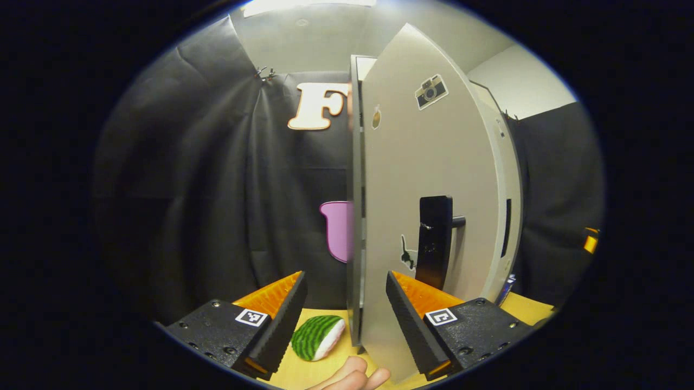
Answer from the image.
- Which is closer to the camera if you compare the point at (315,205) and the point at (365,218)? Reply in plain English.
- The point at (365,218), I think.
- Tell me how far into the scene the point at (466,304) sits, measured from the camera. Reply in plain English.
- It's about 6.1 cm away.
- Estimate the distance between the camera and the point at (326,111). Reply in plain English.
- About 63.8 cm.
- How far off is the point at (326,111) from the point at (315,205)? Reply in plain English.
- 44.7 cm or so.
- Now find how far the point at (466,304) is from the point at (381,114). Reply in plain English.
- Straight line: 30.3 cm.
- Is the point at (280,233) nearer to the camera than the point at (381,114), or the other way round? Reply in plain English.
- The point at (381,114), it seems.
